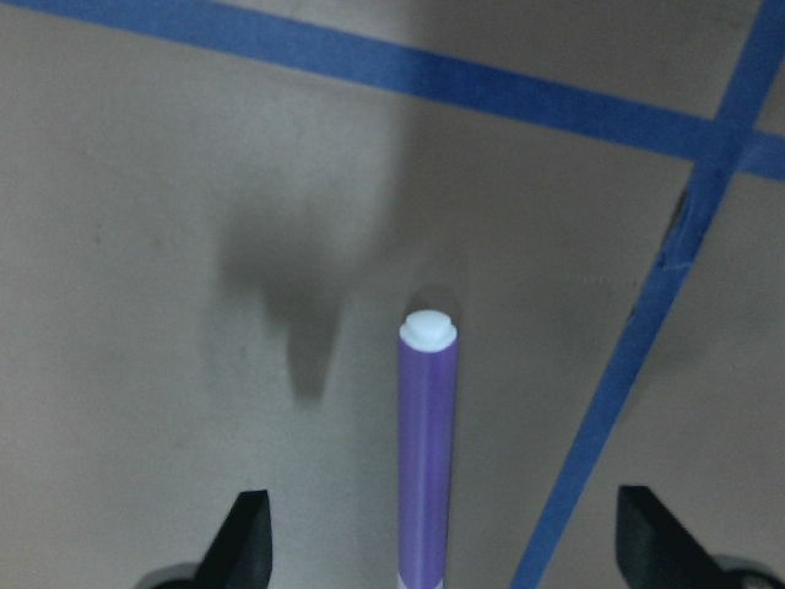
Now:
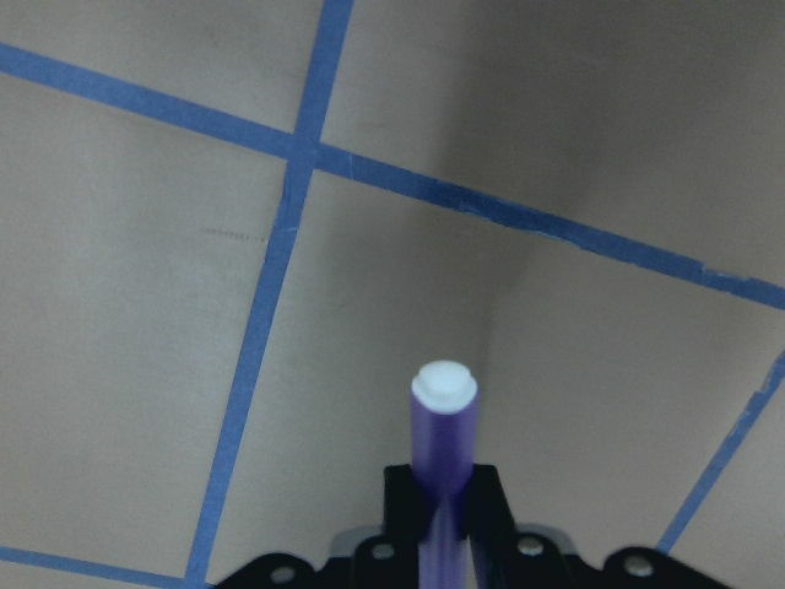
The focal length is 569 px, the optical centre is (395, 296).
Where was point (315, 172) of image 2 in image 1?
[735, 175]
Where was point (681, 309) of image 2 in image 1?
out of view
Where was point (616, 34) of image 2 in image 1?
out of view
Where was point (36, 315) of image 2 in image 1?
[299, 413]
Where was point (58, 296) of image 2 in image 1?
[331, 385]
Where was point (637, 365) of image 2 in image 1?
out of view
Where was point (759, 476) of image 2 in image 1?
out of view
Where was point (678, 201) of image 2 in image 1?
out of view
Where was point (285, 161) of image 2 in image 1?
[691, 164]
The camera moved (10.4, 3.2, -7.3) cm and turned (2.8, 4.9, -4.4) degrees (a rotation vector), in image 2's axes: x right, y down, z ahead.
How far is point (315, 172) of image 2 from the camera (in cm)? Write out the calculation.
Match in image 1: (735, 175)
Lens distortion: small
Without the rotation = (735, 175) rotated by (-2.8, -4.9, 4.4) degrees = (676, 232)
Disparity in x = 676 - 315 = 361 px
Pixels from centre = 676 - 395 = 281 px
Depth = (focal length · move right - pixels from centre · move ahead) / disparity = (569 · 10.4 - 281 · (-7.3)) / 361 = (5917.6 - (-2051.3)) / 361 = 7968.9 / 361 = 22.1 cm
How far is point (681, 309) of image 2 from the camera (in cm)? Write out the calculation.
Match in image 1: out of view, so can't triangulate
Depth ≈ 25.5 cm
